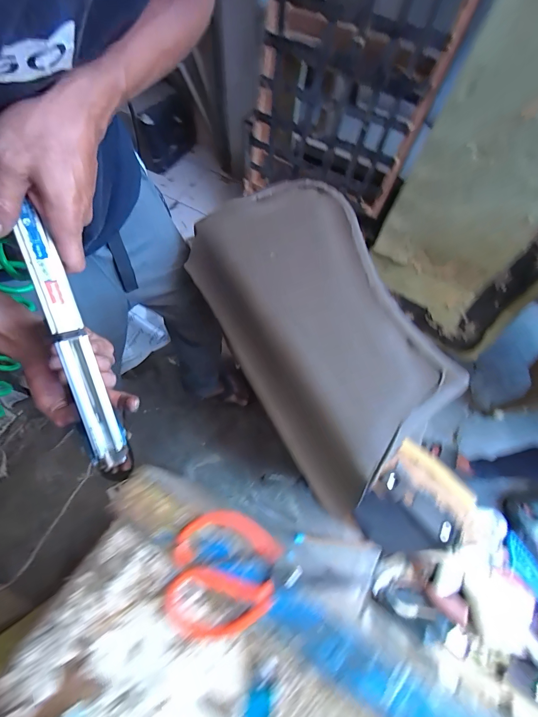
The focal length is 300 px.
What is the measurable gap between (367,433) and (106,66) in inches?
17.66

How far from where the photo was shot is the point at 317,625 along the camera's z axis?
29.0 centimetres

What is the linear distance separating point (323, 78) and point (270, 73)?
0.17 meters

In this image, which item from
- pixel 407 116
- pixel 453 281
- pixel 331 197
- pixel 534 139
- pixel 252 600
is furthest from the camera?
pixel 453 281

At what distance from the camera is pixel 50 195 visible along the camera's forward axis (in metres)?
0.23

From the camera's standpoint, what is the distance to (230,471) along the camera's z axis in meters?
1.01

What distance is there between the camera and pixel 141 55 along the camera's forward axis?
0.854 ft

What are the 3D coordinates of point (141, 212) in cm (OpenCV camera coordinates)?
(-21.5, -24.7, 49.9)

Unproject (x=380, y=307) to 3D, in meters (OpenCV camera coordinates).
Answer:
(0.166, -0.075, 0.440)

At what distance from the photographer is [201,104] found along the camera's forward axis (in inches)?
53.64

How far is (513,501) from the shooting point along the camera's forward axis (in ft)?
3.74

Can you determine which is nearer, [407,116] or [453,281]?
[407,116]

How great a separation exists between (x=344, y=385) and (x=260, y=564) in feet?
0.78

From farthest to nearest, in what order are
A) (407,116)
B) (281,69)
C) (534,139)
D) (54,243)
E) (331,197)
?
(281,69)
(407,116)
(534,139)
(331,197)
(54,243)

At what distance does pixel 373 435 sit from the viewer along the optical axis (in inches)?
15.14

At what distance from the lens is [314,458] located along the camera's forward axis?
1.302ft

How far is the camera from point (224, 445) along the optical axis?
1.04 m

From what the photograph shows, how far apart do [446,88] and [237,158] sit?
0.92m

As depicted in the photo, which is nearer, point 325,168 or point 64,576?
point 64,576

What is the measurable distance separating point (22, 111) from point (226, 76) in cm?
135.6

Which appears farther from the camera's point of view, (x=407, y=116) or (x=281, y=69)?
(x=281, y=69)

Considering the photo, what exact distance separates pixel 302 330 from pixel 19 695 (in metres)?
0.47

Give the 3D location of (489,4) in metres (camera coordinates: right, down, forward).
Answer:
(0.473, -0.760, 0.633)
